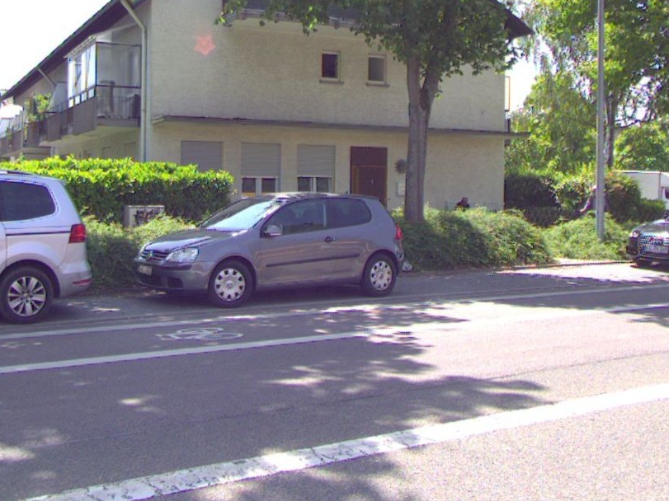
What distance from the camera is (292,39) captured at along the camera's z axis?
23532mm

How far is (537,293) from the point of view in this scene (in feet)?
40.7

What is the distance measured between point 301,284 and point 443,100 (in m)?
15.0

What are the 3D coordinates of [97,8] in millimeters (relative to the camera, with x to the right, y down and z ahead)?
(-7152, -7025, 23415)

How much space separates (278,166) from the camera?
930 inches

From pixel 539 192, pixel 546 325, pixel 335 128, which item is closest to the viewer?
pixel 546 325

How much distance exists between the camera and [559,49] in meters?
30.7

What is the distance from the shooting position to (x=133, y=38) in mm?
22197

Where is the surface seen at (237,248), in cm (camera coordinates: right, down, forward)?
(-131, -3, 1078)

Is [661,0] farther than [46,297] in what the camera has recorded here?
Yes

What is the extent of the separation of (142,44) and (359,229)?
40.2ft

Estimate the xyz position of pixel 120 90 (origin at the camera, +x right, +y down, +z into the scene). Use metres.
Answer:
(-6.53, -4.69, 23.92)

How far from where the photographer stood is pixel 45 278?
30.2 ft

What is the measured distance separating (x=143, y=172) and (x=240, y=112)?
6.42 metres

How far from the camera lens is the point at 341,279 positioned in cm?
1333

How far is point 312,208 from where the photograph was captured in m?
13.2

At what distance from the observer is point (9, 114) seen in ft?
133

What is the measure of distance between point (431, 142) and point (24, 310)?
1882 cm

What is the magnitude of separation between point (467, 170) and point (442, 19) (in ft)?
36.3

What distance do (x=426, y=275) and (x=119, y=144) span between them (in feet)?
43.0

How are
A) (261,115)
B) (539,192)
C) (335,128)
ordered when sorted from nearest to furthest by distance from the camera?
(261,115) → (335,128) → (539,192)

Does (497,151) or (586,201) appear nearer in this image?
(586,201)

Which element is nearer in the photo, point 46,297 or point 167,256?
point 46,297
